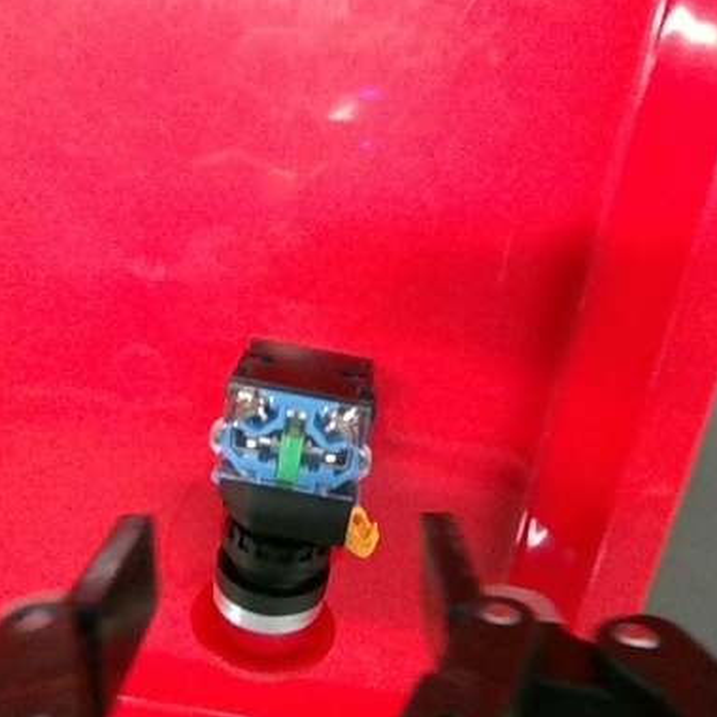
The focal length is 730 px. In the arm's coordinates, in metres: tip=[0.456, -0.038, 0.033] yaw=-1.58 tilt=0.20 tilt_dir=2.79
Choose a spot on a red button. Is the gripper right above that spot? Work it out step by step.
Red button: at (291, 474)
Going straight down, the gripper lands at: (289, 574)
Offset right in the image ≈ 0.002 m
Offset up in the image ≈ 0.026 m
Image right, in the arm's axes = (cos(yaw), sin(yaw)) = (cos(-1.58), sin(-1.58)) = (-0.009, -1.000)
Image up, in the arm's axes = (-sin(yaw), cos(yaw)) = (1.000, -0.009)
Move = offset right · image right + offset up · image up = 0.002 · (-0.009, -1.000) + 0.026 · (1.000, -0.009) = (0.026, -0.002) m
New position = tip + move = (0.456, -0.038) + (0.026, -0.002) = (0.482, -0.040) m
Length of the move = √(0.026² + (-0.002)²) = 0.026 m
Lined up (within 0.02 m)? 0.026 ≥ 0.02, so no
